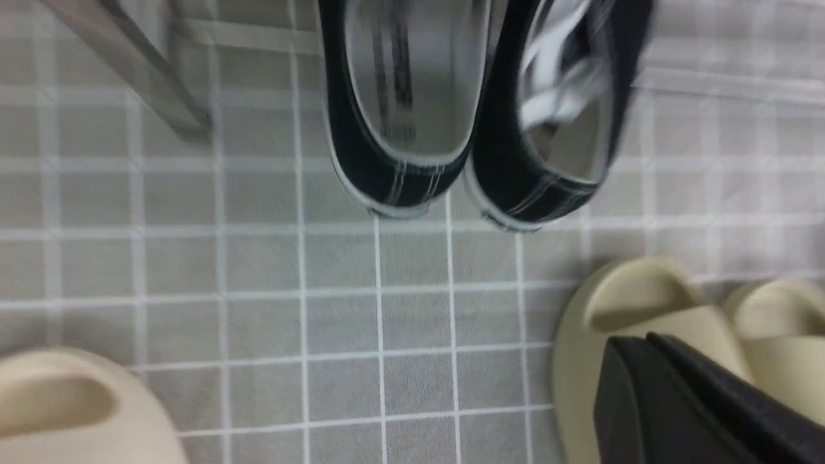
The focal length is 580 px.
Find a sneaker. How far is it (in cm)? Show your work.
Pixel: (402, 46)
Endpoints: (325, 109), (477, 109)
Size in pixels = 477 - 325 = 152 px
Real size ≈ 6.6 cm
Depth = focal length * real size / size in pixels = 580 * 6.6 / 152 = 25.2 cm
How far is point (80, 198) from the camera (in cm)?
34.8
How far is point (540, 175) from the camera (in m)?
0.239
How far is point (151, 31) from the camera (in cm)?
36.3
